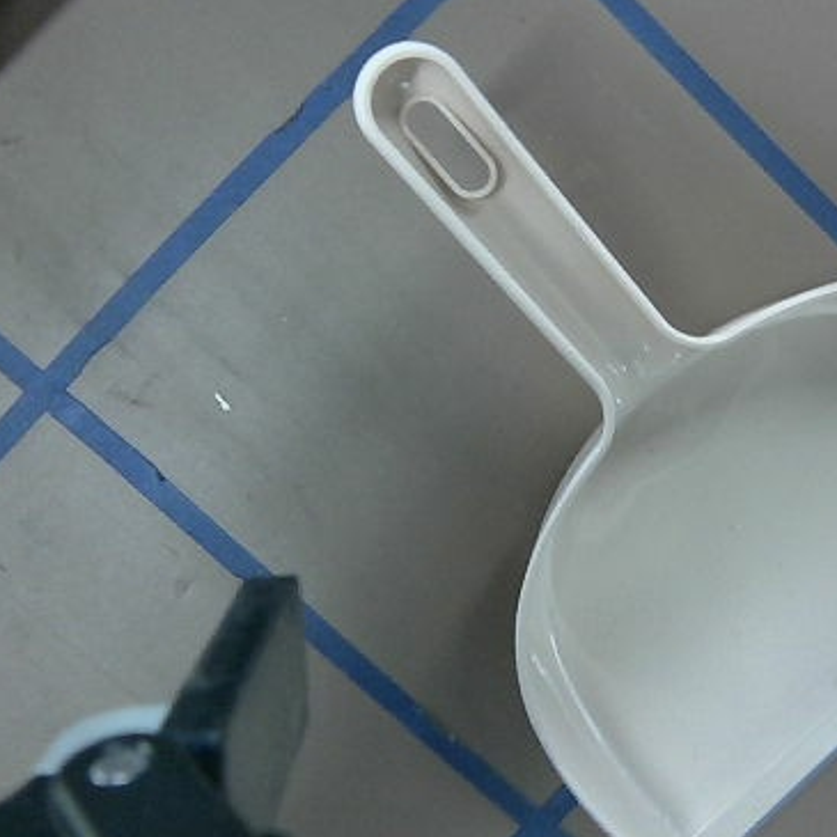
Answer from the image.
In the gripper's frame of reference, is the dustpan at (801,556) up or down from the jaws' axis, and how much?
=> down: 3.7 inches
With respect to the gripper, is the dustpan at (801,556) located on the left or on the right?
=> right
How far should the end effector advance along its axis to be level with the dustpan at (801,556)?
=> 8.6 inches
